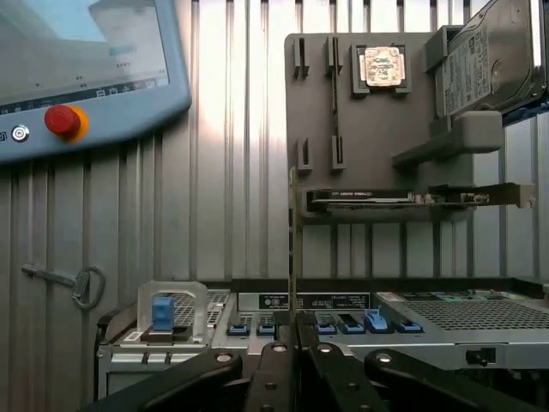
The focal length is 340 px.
### Can you tell me which is farther away, the red button seen at (63, 120) or the key seen at (73, 283)?
The key.

### Please compute the straight-line distance between the expansion card seen at (403, 199) and the control panel seen at (94, 94). Report lengths in cm. Round it.
32 cm.

### I wonder if the spot at (232, 330) is further away from the camera than the spot at (159, 123). (Y/N)
N.

### I'd like the distance from the camera to the spot at (158, 239). Report lengths in cm. Round it.
38 cm.

### How far apart, point to point, are the key seen at (73, 283) and the spot at (479, 270)? Report lengths in cm. Round it.
46 cm.

